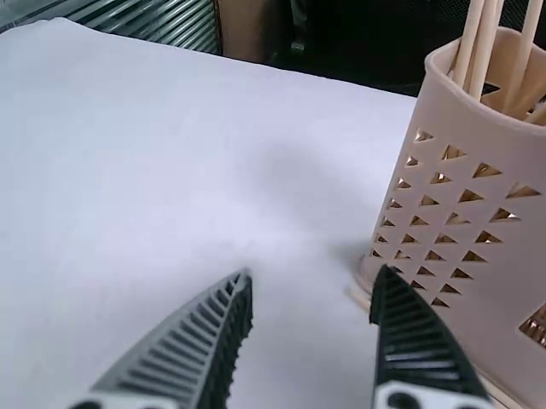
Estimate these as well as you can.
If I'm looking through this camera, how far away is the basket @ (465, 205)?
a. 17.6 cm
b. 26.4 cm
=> a
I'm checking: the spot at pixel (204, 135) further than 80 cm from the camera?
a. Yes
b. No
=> b
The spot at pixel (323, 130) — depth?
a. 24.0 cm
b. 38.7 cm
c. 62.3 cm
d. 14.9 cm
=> b
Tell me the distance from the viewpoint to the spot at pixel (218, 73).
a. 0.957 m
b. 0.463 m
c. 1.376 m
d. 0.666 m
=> b
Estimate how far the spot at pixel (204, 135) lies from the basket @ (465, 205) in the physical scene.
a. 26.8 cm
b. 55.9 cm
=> a
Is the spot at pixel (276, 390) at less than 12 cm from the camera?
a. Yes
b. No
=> b
